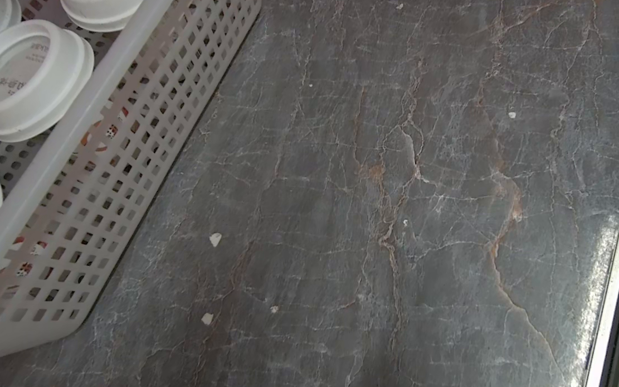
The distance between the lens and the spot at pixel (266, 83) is 30.4 cm.
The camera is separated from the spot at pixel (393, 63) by 27.8 cm.
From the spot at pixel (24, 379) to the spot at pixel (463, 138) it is 31.9 cm.
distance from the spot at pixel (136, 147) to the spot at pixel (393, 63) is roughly 18.2 cm
